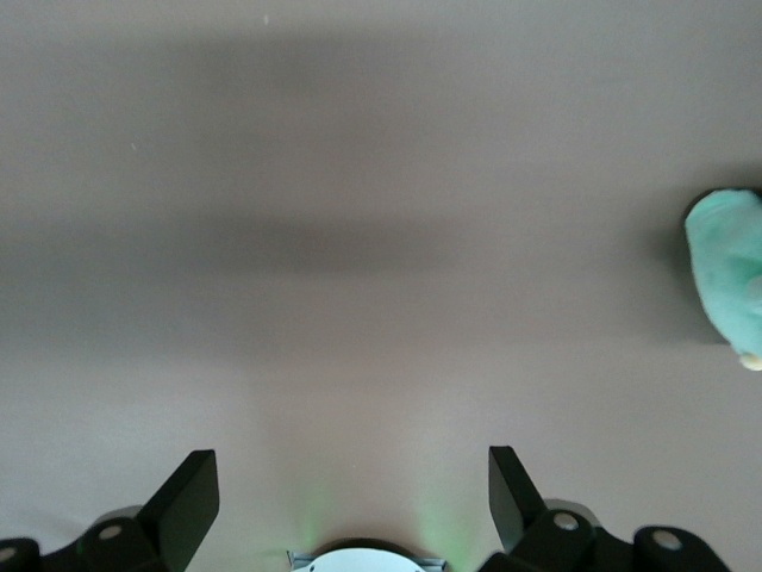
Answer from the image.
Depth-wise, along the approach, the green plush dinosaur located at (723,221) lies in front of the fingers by 10 cm.
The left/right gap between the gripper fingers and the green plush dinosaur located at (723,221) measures 20 cm to the right.
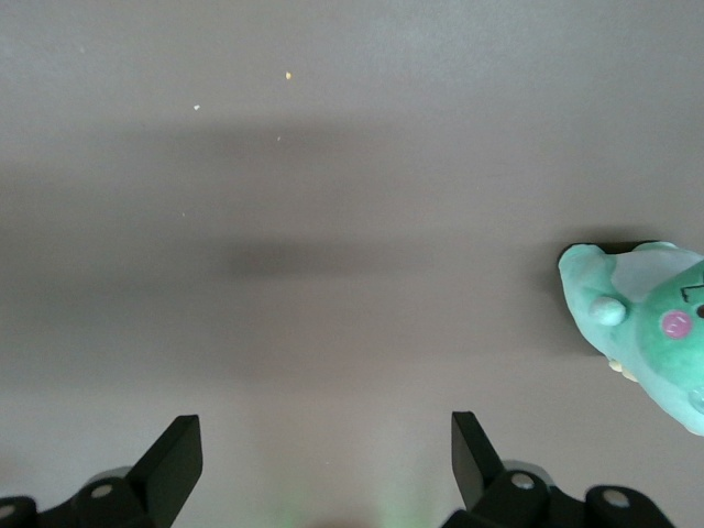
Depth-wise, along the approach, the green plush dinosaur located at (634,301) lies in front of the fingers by 13 cm.
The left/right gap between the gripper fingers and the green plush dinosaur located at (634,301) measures 21 cm to the right.
